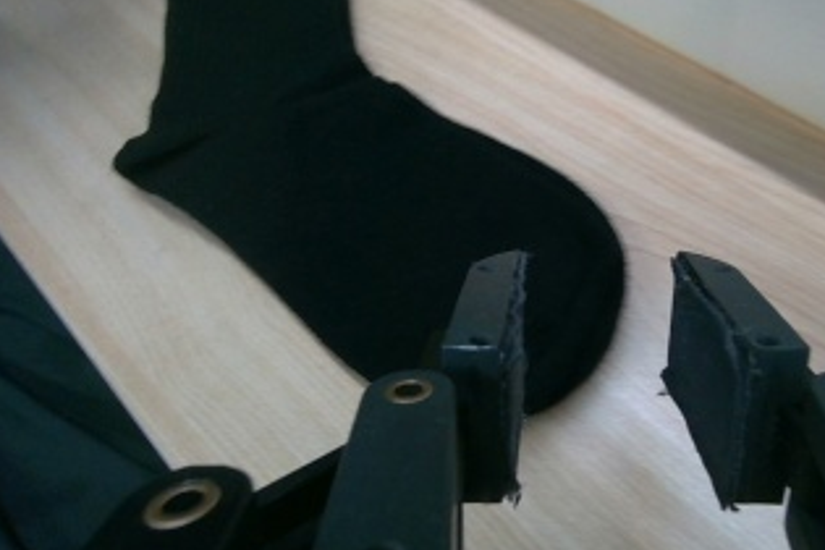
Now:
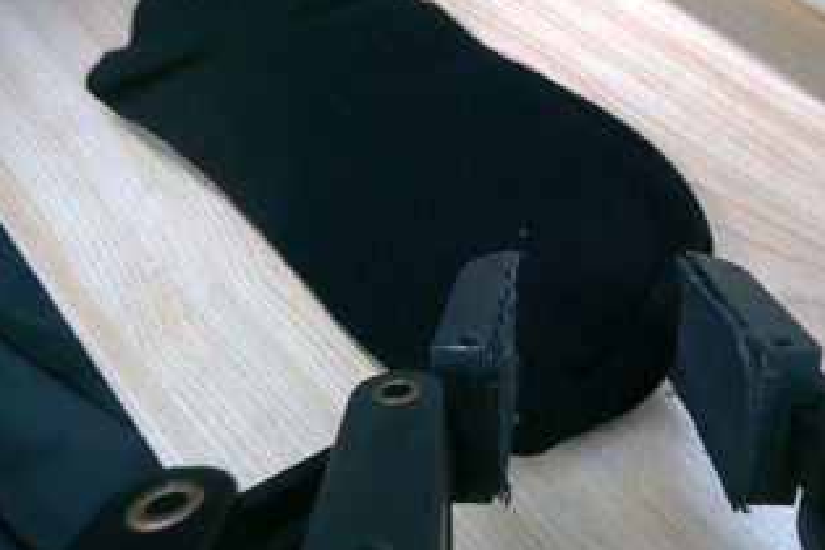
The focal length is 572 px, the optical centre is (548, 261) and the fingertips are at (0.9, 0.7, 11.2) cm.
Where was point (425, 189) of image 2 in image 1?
[396, 234]
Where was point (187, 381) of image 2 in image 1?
[198, 404]
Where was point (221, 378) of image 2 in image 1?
[227, 400]
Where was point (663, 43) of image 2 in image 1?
[591, 104]
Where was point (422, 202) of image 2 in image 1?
[394, 244]
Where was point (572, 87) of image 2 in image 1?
[514, 144]
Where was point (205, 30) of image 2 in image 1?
[211, 116]
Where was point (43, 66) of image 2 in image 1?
[73, 154]
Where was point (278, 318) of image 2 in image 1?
[275, 347]
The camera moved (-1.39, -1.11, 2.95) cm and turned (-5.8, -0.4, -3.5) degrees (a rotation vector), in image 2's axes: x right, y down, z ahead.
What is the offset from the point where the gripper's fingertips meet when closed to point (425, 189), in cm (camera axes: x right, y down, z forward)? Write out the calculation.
Match in image 1: (396, 234)
Lens distortion: small
Corrected for the turn = (396, 234) rotated by (5.8, 0.4, 3.5) degrees = (402, 166)
Parallax in x = 402 - 425 = -23 px
Pixels from centre = 402 - 548 = -146 px
Depth = (focal length * move right - pixels from centre * move ahead) / parallax = (572 * (-1.39) - (-146) * 2.95) / (-23) = (-795.08 - (-430.7)) / (-23) = -364.38 / (-23) = 15.8 cm
Right of the camera = (x - centre x) * depth / focal length = (425 - 548) * 15.8 / 572 = -3.4 cm
Down from the camera = (y - centre y) * depth / focal length = (189 - 261) * 15.8 / 572 = -2.0 cm
From the fingertips = (right, down, depth) - fingertips = (-3.4, -2.0, 15.8) - (0.9, 0.7, 11.2) = (-4.3, -2.7, 4.6) cm
Would the fingertips close on that exact spot? no
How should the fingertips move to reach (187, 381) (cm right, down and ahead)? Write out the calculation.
Match in image 1: (198, 404)
Lens distortion: small
Corrected for the turn = (198, 404) rotated by (5.8, 0.4, 3.5) degrees = (204, 323)
Parallax in y = 323 - 381 = -58 px
Pixels from centre = 323 - 261 = 62 px
Depth = (focal length * move down - pixels from centre * move ahead) / parallax = (572 * (-1.11) - 62 * 2.95) / (-58) = (-634.92 - 182.9) / (-58) = -817.82 / (-58) = 14.1 cm
Right of the camera = (x - centre x) * depth / focal length = (187 - 548) * 14.1 / 572 = -8.9 cm
Down from the camera = (y - centre y) * depth / focal length = (381 - 261) * 14.1 / 572 = 3.0 cm
From the fingertips = (right, down, depth) - fingertips = (-8.9, 3.0, 14.1) - (0.9, 0.7, 11.2) = (-9.8, 2.3, 2.9) cm
Would the fingertips close on that exact spot? no
